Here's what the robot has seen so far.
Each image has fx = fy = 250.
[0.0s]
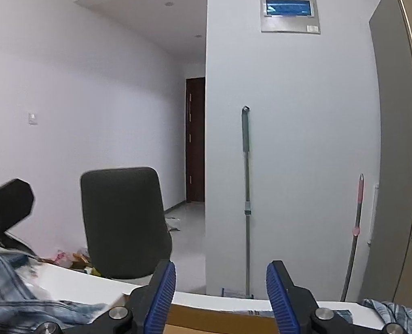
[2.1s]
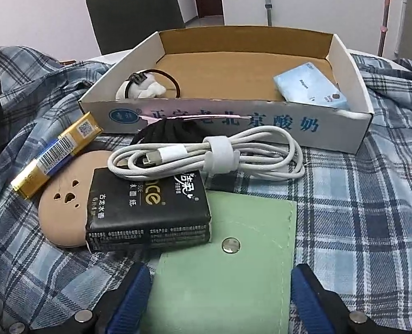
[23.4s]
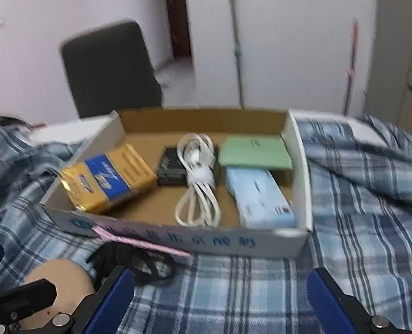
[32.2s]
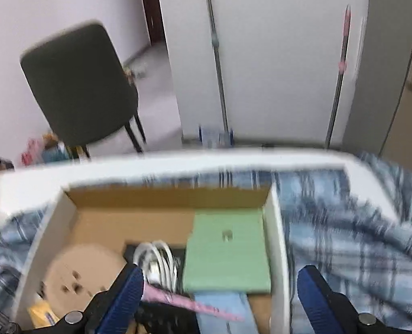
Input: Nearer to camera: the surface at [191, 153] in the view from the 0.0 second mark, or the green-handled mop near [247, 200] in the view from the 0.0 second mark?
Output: The green-handled mop near [247, 200] in the view from the 0.0 second mark
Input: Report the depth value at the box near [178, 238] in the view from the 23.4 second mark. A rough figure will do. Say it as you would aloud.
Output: Eighteen centimetres
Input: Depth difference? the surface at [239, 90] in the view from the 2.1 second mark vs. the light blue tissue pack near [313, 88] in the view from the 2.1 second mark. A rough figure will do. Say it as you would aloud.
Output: Six centimetres
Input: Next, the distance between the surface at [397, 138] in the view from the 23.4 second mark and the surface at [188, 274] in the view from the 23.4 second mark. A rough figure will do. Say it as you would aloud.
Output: Thirty-six centimetres
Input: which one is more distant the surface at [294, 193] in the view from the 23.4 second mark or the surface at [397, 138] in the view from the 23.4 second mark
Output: The surface at [397, 138] in the view from the 23.4 second mark
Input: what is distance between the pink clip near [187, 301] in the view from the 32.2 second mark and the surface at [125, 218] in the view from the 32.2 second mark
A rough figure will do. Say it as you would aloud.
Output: Fourteen centimetres
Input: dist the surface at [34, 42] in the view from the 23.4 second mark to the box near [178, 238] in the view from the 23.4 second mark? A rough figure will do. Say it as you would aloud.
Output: Two hundred eleven centimetres
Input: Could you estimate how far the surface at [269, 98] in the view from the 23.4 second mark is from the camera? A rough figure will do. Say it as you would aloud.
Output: One hundred thirty-three centimetres
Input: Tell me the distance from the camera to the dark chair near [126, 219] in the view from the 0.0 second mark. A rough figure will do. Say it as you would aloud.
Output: One hundred one centimetres
